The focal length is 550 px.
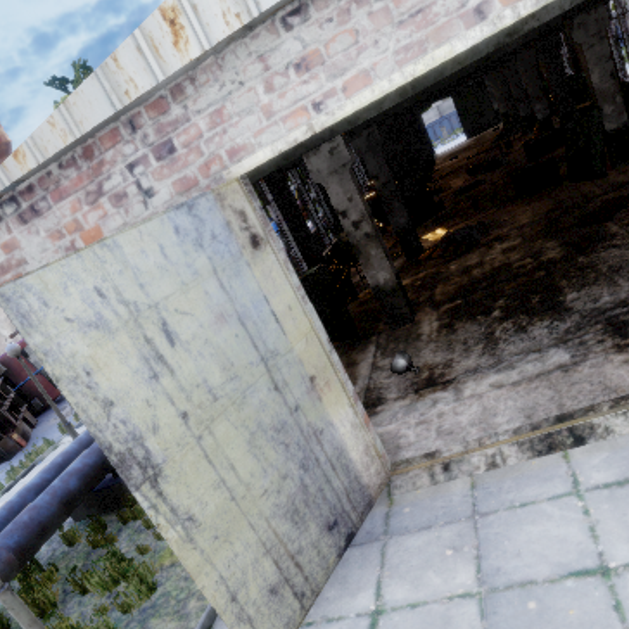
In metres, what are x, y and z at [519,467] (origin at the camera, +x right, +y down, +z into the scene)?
(2.22, 1.68, 5.84)

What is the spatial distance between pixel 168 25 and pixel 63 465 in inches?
314

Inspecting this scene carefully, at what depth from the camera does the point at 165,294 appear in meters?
4.71

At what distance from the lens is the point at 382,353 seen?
1082 centimetres

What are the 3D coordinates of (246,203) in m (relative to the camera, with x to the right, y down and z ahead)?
(-0.69, -1.09, 5.77)

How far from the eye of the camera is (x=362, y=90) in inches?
210

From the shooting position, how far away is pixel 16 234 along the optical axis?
6578 millimetres

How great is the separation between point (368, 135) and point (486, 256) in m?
5.26

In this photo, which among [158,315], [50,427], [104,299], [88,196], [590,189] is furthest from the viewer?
[50,427]

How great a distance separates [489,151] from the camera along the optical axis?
3399 centimetres

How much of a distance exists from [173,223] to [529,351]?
5.48 m

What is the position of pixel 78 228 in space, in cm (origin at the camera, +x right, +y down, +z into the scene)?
(-266, -93, 639)

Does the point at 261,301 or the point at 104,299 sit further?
the point at 261,301

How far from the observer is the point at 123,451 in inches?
160

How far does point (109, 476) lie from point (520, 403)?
7667mm

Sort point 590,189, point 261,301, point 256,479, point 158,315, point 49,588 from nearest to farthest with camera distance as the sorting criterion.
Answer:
point 158,315 → point 256,479 → point 261,301 → point 49,588 → point 590,189

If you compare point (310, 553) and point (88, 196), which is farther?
point (88, 196)

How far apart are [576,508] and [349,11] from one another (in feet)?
16.0

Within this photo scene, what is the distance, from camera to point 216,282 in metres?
5.20

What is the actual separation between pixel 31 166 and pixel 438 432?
5.61 m

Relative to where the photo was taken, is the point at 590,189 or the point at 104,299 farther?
the point at 590,189

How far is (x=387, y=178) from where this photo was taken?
16.7 m

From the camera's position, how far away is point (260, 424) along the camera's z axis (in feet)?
16.9
